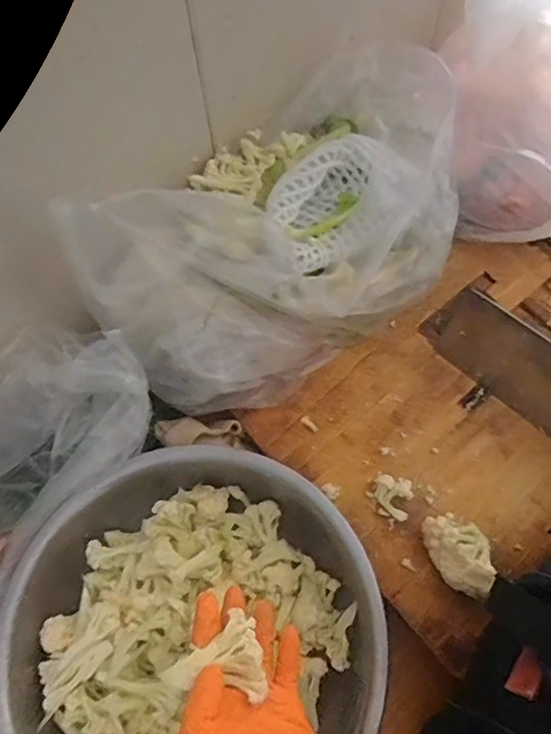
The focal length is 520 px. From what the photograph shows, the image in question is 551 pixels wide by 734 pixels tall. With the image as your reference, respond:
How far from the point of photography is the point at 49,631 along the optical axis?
52.9cm

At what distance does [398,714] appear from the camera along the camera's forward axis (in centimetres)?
56.2

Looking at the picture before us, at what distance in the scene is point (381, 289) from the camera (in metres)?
0.599

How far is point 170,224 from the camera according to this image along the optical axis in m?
0.448

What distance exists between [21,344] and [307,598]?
40.7 centimetres

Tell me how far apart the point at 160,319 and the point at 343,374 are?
23.9 centimetres

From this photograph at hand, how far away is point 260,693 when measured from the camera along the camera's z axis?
1.318ft

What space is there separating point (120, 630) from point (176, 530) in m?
0.111

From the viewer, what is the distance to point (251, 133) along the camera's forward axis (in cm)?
58.3

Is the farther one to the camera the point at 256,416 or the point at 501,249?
the point at 501,249

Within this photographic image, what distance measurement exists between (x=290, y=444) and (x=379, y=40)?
44.3 cm

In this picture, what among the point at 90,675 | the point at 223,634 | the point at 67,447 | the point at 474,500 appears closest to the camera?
the point at 223,634

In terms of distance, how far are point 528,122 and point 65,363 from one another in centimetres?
57.3

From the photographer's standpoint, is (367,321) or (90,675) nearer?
(90,675)

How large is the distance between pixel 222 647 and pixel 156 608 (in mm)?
156

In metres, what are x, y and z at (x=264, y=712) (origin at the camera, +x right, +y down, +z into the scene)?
(-0.009, 0.263, 0.397)

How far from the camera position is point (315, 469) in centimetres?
59.5

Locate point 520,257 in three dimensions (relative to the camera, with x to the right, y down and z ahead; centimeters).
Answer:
(32.5, -14.5, 69.2)

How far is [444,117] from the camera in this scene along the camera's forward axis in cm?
53.7

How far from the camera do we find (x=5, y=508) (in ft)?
1.957

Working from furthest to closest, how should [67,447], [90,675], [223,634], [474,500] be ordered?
[67,447], [474,500], [90,675], [223,634]

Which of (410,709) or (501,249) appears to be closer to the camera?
(410,709)

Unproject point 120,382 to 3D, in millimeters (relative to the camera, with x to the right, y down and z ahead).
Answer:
(-152, 15, 510)
